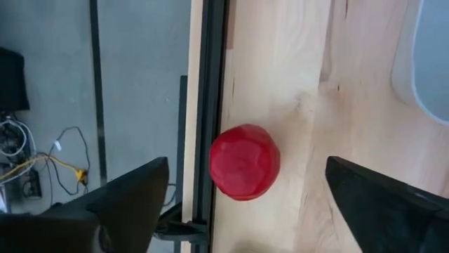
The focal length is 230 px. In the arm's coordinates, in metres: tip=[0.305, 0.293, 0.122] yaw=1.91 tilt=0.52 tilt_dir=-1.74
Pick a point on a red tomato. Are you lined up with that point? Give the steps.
Red tomato: at (244, 161)
Spot straight below the gripper: (294, 137)
Gap right in the image: about -0.029 m
Gap up in the image: about -0.015 m
Image right, in the arm's axes = (cos(yaw), sin(yaw)) = (cos(1.91), sin(1.91)) = (-0.333, 0.943)
Image up, in the arm's axes = (-sin(yaw), cos(yaw)) = (-0.943, -0.333)
Move = gap right * image right + gap up * image up = -0.029 * (-0.333, 0.943) + (-0.015) * (-0.943, -0.333) = (0.024, -0.022) m
Goal = tip + move = (0.305, 0.293) + (0.024, -0.022) = (0.329, 0.271) m
Length of the move = sqrt(0.024^2 + (-0.022)^2) = 0.033 m
Lined up (within 0.02 m)? 0.033 >= 0.02, so no
